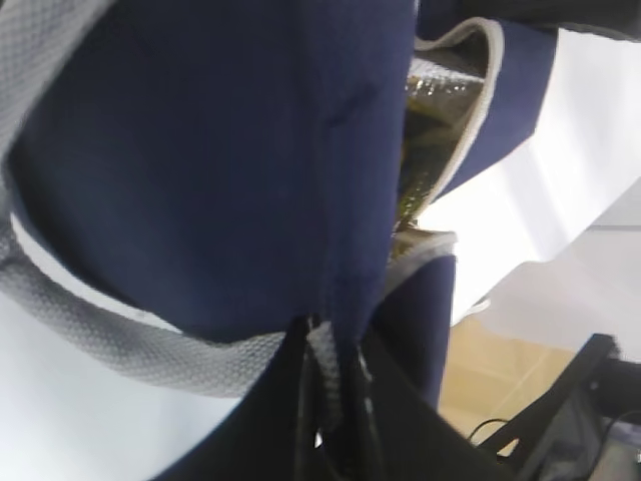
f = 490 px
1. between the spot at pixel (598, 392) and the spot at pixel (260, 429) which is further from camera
The spot at pixel (598, 392).
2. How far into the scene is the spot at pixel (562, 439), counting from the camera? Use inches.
20.9 inches.
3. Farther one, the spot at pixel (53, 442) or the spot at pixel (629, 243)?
The spot at pixel (629, 243).
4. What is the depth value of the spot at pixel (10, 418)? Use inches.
9.5 inches.
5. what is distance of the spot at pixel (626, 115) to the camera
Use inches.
23.9 inches.
